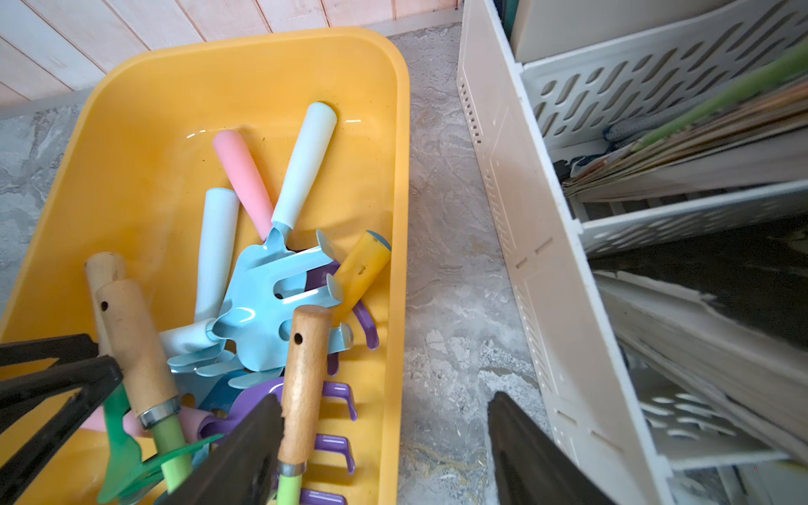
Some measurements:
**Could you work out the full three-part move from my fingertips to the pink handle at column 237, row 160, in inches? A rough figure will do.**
5 in to the left, 2 in up, 7 in forward

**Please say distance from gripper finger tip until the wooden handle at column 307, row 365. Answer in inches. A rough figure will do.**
3 in

